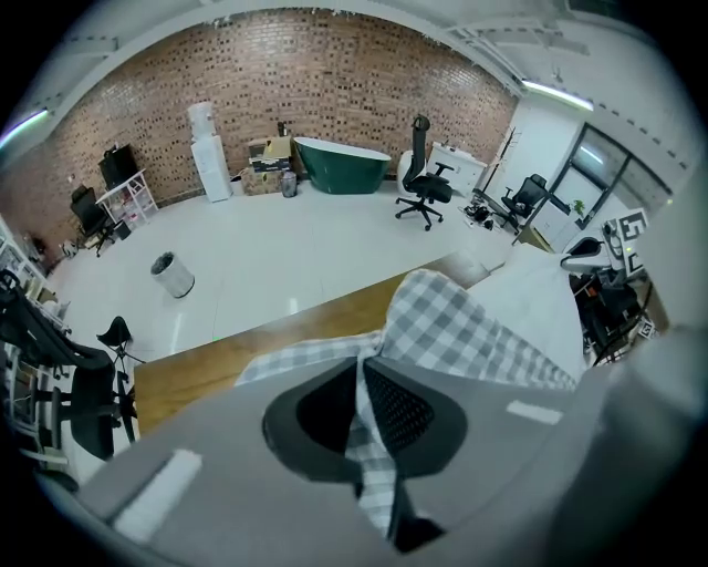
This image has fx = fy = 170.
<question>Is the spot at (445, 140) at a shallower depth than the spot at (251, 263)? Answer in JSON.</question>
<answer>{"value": false}</answer>
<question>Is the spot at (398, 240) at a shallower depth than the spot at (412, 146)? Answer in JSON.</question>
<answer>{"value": true}</answer>
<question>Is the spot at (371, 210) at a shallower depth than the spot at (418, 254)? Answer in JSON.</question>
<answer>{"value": false}</answer>
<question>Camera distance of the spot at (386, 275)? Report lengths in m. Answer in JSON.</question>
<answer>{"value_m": 1.4}</answer>
